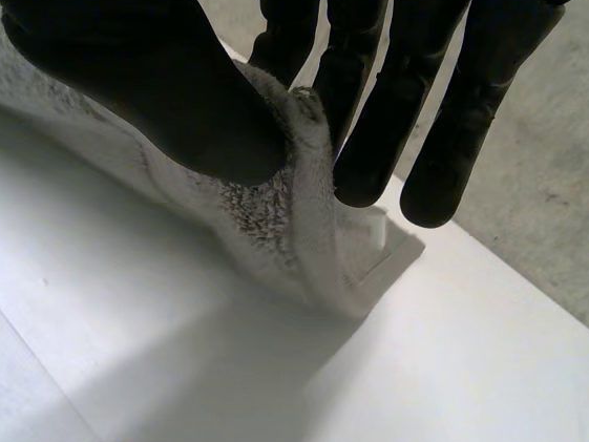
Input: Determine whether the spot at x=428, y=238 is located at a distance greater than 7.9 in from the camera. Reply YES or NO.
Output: YES
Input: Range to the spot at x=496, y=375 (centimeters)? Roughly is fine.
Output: I'd estimate 33 cm.
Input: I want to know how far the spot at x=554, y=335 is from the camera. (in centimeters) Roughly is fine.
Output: Maybe 47 cm.
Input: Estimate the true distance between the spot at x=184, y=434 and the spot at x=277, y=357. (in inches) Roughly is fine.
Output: That's roughly 3 in.
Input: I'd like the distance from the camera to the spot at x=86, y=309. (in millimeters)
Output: About 201 mm.
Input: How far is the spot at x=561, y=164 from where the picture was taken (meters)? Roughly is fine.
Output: Roughly 0.52 m from the viewpoint.
